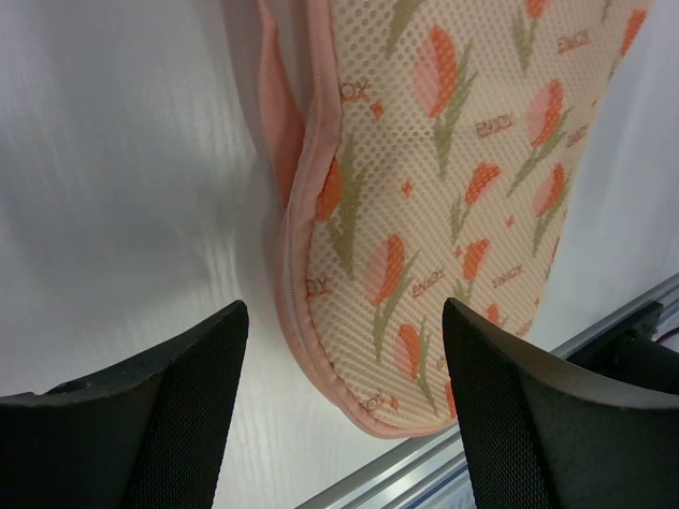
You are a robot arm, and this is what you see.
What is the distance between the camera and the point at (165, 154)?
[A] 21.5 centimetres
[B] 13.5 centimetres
B

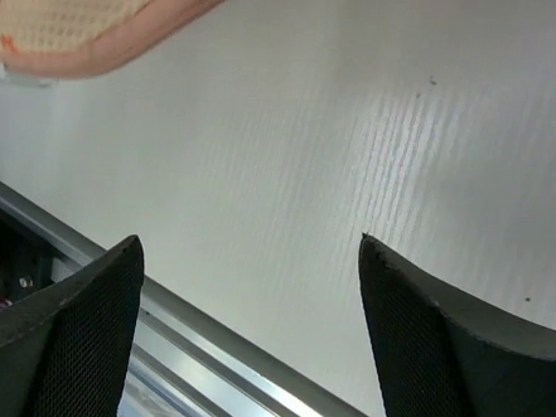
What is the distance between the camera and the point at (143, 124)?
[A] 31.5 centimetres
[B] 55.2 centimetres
A

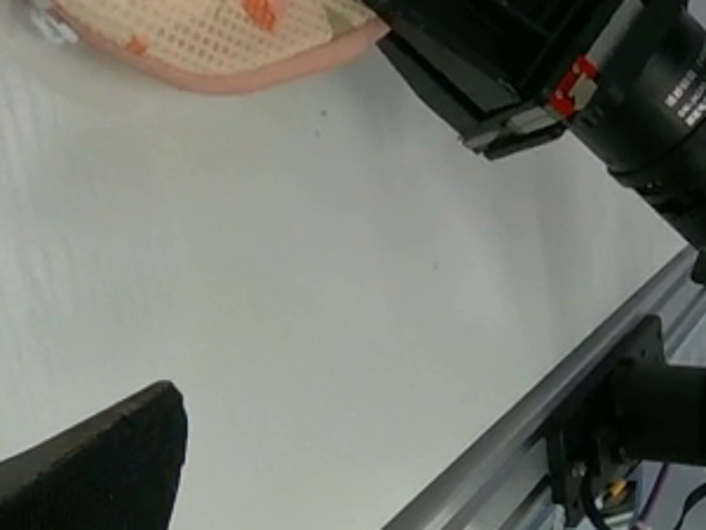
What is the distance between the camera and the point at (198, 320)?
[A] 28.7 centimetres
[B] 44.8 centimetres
A

